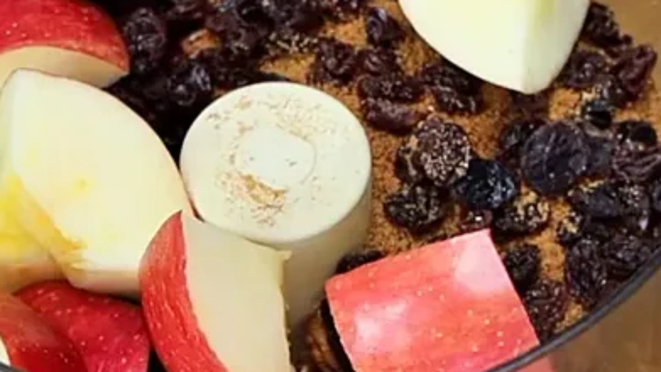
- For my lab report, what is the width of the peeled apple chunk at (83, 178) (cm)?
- about 3.1 cm
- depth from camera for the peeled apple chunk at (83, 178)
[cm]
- about 56.2 cm
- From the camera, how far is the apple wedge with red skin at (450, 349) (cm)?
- about 53.5 cm
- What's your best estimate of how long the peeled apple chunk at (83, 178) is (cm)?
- about 4.7 cm
